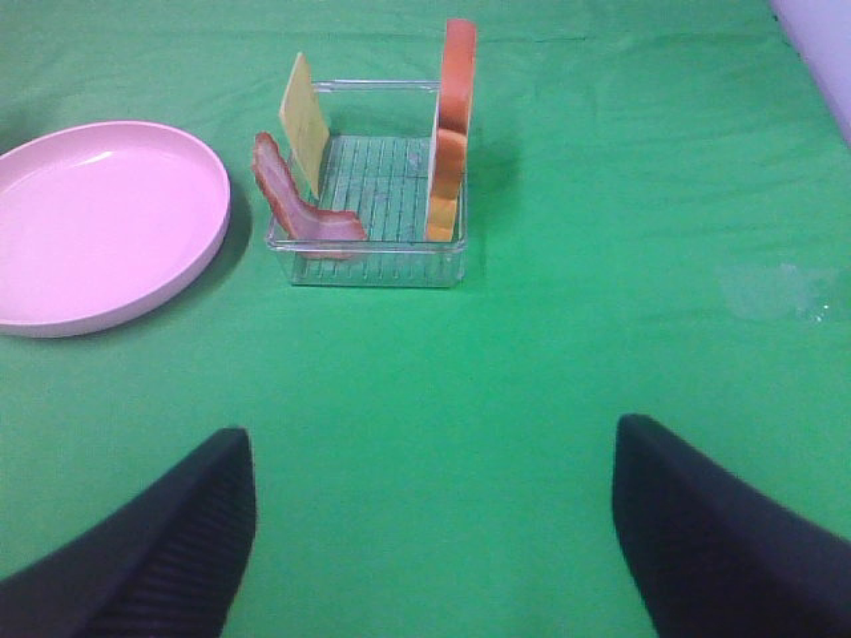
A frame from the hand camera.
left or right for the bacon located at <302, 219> left
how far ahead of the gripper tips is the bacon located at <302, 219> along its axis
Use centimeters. around 37.6 centimeters
